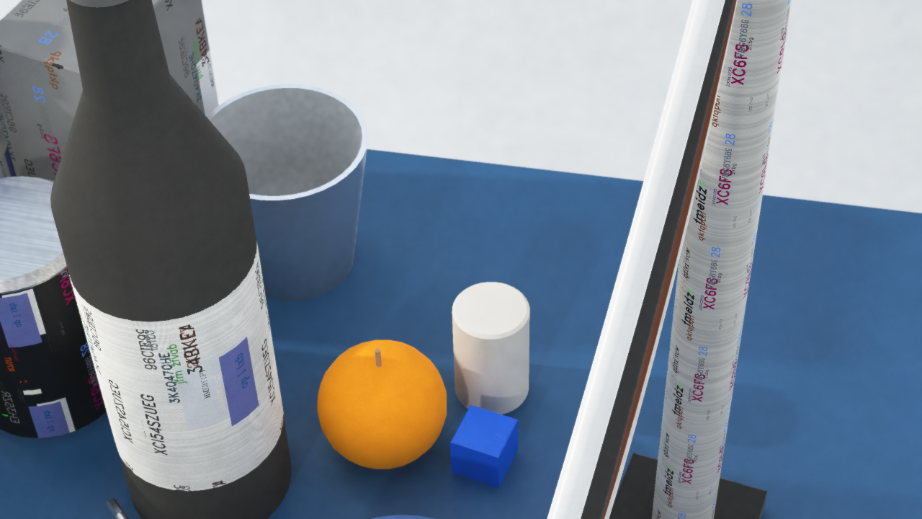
### The cup @ <295, 160> to the cube @ <484, 445>, how far in inches?
8.0 inches.

### Which object lies further away from the lens, the spot at <621, 443> or the cube @ <484, 445>?
The cube @ <484, 445>.

### What depth would a depth sensor at the camera report for the spot at <533, 463> in inches?
30.6 inches.

### Is the cup @ <295, 160> in front of the spot at <354, 96>, as seen from the camera?
Yes.

### Guess how far the cylinder @ <491, 347> is from the lens. Use inches.
29.9 inches.

### What's the range from the camera to the spot at <271, 409> in inches?
28.4 inches.

### Depth reading at the spot at <825, 329> in inches?
32.7 inches.

